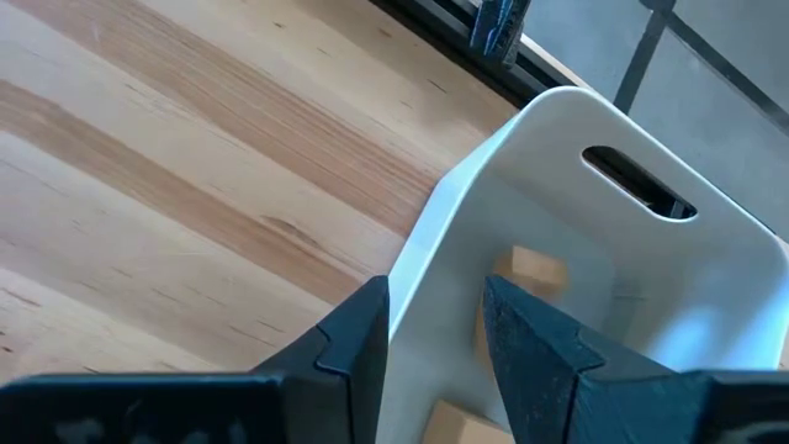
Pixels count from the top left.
1. Relative to the hand, does the small plain-wood block at pixel (448,419) fall on the left or right?
right
2. In the image seen by the wrist camera, must the arm shift upward or downward to aim at the small plain-wood block at pixel (448,419)?
down
